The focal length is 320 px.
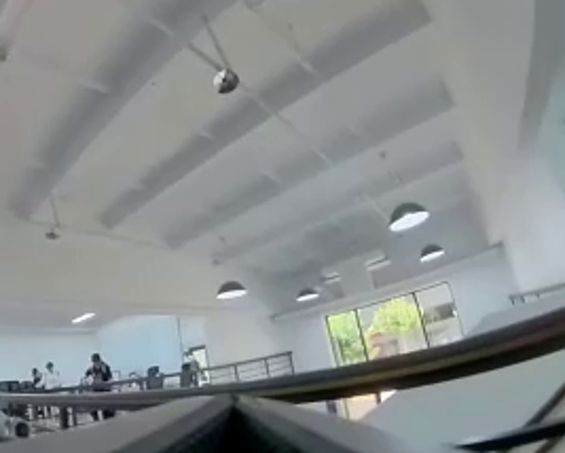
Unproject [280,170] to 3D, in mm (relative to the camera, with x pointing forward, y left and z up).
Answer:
(4843, 26, 846)

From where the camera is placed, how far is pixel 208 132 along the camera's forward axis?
12.466 ft

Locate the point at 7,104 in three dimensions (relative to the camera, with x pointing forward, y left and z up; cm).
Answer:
(234.7, 255.2, 120.9)

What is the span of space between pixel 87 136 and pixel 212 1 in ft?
6.090

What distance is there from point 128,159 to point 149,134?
564 mm

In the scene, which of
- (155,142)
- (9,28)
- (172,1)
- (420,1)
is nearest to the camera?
(9,28)

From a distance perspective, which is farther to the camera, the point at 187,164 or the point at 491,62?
the point at 187,164

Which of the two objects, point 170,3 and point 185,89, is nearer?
point 170,3

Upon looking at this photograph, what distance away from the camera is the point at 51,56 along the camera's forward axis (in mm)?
2164

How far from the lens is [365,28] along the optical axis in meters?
2.911

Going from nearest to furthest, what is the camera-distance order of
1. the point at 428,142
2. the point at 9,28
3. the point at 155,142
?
1. the point at 9,28
2. the point at 155,142
3. the point at 428,142

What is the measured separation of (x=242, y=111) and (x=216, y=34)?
1.116m

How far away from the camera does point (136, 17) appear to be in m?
2.188

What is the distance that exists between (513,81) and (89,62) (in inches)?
129.31

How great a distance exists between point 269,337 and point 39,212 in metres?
4.517

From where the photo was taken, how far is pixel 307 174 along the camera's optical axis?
478.7 centimetres

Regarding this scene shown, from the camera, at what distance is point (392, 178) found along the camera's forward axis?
208.46 inches

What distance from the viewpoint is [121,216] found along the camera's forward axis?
466.8 centimetres

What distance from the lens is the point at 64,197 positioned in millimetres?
4108

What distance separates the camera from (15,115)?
2.502 m

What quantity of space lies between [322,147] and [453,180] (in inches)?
105.16

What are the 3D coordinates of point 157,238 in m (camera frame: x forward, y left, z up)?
(5.497, 2.227, -0.194)

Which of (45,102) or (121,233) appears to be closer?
(45,102)
